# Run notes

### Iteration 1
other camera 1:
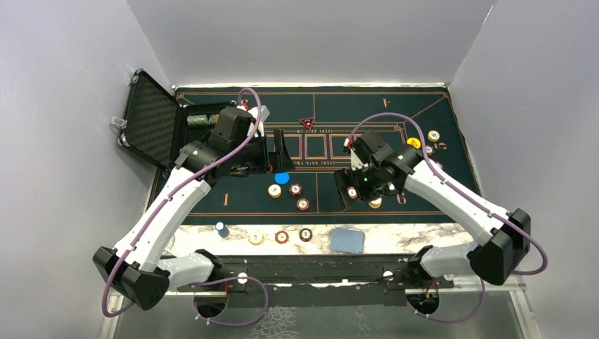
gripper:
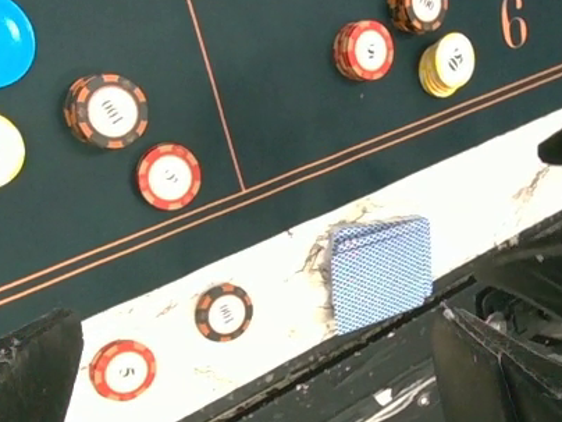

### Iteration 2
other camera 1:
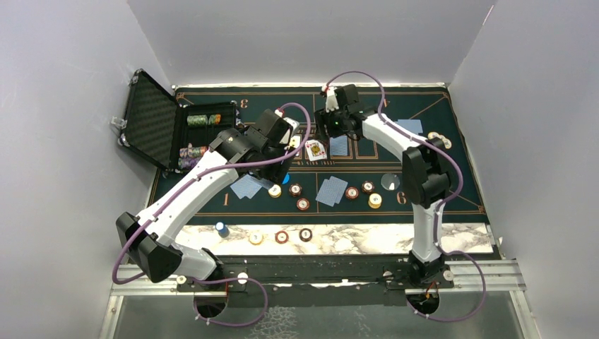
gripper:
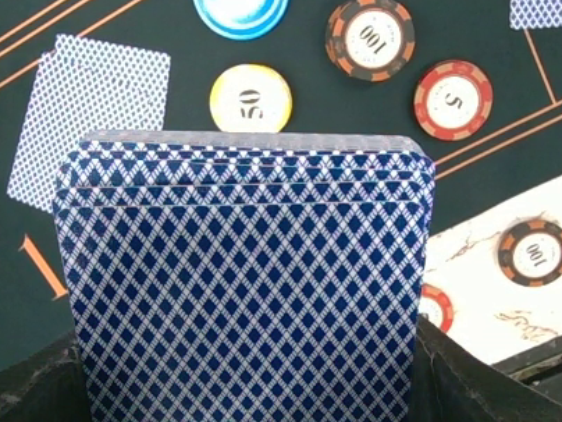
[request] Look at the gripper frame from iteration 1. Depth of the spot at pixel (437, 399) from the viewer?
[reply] That's 0.528 m.
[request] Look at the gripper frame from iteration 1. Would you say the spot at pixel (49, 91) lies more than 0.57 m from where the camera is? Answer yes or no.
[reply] No.
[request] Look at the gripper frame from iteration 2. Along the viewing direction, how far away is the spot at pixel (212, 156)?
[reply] 0.102 m from the camera.
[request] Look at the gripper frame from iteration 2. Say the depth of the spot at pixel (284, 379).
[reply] Depth: 0.113 m.
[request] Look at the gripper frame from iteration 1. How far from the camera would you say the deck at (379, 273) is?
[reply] It's roughly 0.454 m from the lens.
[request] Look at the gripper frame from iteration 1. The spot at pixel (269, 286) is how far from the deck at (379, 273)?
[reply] Straight line: 0.086 m.
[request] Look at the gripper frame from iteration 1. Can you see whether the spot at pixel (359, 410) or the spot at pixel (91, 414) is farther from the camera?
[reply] The spot at pixel (359, 410) is the more distant one.
